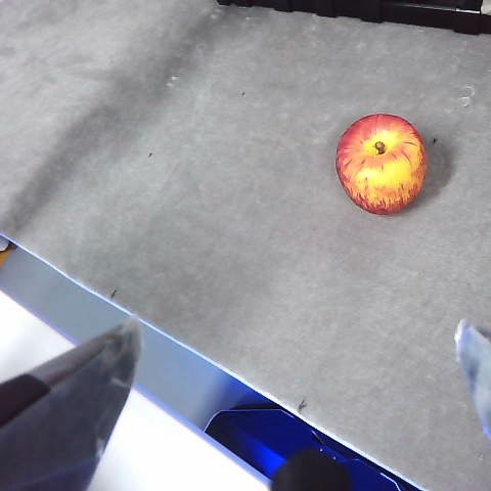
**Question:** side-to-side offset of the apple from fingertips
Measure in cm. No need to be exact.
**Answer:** right by 6 centimeters

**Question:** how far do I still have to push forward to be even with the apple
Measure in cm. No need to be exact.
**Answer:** about 24 centimeters

